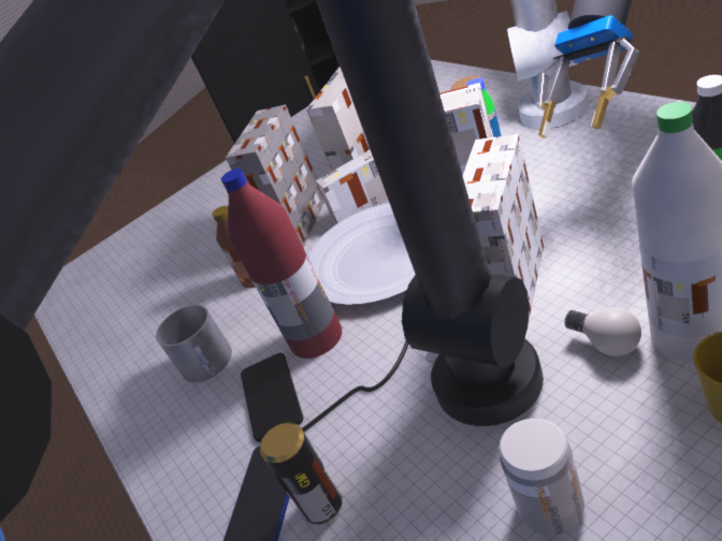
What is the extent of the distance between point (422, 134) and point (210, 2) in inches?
11.64

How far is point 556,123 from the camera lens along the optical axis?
4.295 ft

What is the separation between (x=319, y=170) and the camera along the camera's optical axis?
1.51m

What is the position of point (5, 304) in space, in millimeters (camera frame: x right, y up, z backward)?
(-149, -14, -282)

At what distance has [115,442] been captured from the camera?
41.28 inches

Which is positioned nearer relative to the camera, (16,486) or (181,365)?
(16,486)

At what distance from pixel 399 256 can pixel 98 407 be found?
56.3 centimetres

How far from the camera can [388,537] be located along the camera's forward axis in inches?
30.75

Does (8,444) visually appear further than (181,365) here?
No

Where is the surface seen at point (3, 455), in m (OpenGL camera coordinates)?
(-0.139, -0.072, -0.262)

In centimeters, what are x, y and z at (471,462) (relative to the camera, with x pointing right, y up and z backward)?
(12.9, -22.6, -82.2)

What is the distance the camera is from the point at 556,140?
1286mm

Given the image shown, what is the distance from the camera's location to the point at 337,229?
1.26m

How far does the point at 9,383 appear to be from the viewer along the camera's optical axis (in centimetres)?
26.1

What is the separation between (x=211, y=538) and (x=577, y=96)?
3.268ft

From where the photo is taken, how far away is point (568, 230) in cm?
108.2

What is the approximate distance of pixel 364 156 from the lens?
126.6 centimetres

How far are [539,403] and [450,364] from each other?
119 mm

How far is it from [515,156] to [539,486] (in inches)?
17.55

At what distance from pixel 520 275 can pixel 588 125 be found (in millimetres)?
495
